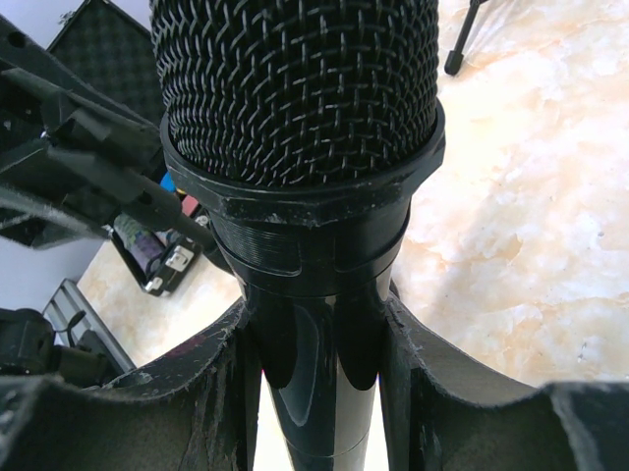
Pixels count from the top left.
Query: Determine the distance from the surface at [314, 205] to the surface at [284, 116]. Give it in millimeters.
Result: Roughly 16 millimeters.
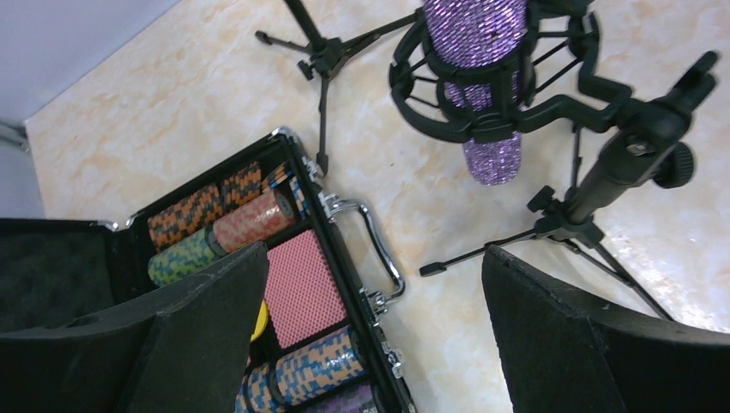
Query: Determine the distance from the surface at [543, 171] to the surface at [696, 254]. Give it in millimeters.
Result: Roughly 125 millimeters.
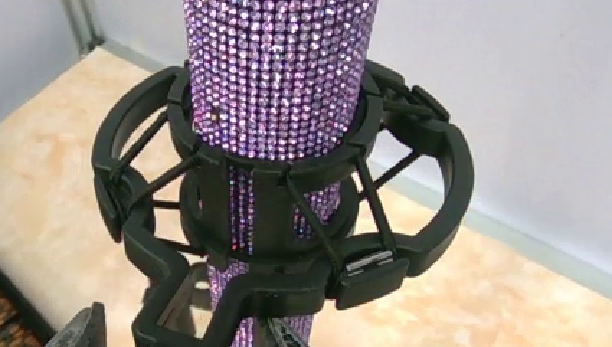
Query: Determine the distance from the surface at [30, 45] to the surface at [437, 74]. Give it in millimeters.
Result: Roughly 500 millimeters.
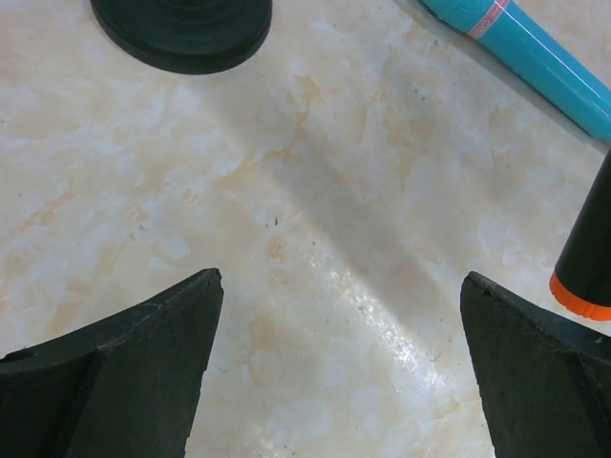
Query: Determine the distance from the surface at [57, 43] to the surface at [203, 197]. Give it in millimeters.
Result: Roughly 123 millimeters.
